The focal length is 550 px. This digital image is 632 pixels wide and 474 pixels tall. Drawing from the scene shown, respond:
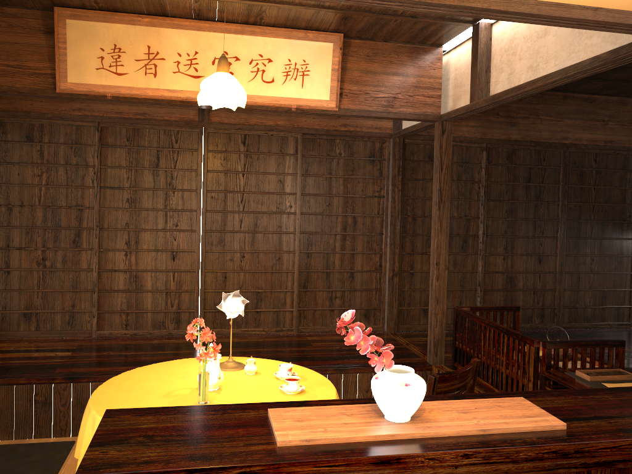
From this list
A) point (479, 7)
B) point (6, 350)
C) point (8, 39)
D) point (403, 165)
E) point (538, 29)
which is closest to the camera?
point (479, 7)

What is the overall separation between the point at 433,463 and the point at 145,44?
3.39 m

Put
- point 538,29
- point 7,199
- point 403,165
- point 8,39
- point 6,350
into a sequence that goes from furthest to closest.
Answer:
point 403,165, point 7,199, point 6,350, point 8,39, point 538,29

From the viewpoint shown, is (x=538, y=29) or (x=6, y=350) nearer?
(x=538, y=29)

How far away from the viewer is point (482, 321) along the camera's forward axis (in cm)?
393

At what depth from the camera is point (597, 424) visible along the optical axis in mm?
1926

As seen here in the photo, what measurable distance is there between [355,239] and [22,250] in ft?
10.3

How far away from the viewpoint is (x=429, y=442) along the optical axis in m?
1.74

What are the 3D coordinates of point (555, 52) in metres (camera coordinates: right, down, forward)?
(1.38, -0.97, 3.15)

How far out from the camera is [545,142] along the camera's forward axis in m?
5.92

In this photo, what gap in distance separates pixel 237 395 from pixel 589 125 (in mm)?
5044

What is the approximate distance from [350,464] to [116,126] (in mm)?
4261

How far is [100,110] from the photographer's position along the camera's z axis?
5023 millimetres

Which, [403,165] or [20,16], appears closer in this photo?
[20,16]

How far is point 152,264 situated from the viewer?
517 cm

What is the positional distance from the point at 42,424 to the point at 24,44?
2.69m

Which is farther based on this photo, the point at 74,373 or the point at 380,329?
the point at 380,329

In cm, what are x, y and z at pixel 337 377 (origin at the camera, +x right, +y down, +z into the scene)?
(17, 124, 434)

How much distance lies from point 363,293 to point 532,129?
2.55 metres

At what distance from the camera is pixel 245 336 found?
17.4 feet

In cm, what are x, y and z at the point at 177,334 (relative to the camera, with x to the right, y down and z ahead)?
(-132, 108, 522)

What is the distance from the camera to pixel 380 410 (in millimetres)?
1950

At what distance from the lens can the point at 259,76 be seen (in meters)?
4.10
